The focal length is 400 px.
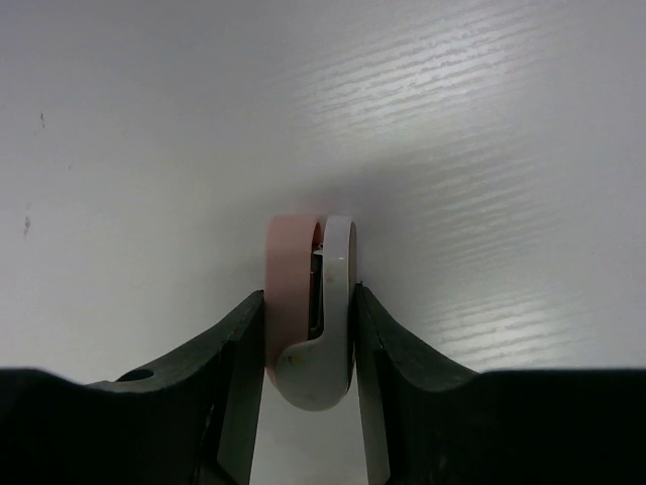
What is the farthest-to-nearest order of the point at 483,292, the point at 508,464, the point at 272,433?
the point at 272,433, the point at 483,292, the point at 508,464

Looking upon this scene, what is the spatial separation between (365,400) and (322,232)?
6.4 cm

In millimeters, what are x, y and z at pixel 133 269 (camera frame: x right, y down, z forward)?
(-79, 10, 165)

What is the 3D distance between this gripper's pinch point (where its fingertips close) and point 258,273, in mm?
25

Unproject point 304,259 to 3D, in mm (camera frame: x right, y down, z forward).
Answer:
(-7, 4, 128)

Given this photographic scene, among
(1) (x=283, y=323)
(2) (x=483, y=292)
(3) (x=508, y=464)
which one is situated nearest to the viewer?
(3) (x=508, y=464)

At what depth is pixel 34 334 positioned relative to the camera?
0.586 ft

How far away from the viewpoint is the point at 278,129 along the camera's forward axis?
5.72 inches

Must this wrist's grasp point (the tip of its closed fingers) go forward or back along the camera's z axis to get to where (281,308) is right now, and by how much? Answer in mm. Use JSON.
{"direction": "back", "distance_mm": 20}

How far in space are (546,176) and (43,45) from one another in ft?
0.62

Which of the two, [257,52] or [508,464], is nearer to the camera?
[508,464]

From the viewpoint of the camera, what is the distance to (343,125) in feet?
0.47

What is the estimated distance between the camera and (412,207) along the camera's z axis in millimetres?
146

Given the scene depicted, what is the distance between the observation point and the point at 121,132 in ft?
0.50

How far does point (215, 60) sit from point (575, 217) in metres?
0.14

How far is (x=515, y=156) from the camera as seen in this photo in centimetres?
13.8

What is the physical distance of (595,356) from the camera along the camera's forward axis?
150mm

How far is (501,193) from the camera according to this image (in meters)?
0.14

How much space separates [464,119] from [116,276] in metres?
0.15

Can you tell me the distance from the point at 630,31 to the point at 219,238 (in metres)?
0.16

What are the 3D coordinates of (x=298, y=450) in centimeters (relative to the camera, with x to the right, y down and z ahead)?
(-1.2, 9.0, 17.5)

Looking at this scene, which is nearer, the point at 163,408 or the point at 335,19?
the point at 163,408

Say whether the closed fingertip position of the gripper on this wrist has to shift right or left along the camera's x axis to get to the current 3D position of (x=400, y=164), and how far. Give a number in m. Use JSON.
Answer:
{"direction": "right", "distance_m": 0.032}

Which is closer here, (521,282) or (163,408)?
(163,408)

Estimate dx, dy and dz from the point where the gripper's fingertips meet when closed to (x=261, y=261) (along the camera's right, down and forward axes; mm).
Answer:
(-20, -13, 8)

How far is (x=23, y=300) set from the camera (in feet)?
0.57

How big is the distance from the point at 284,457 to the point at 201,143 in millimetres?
138
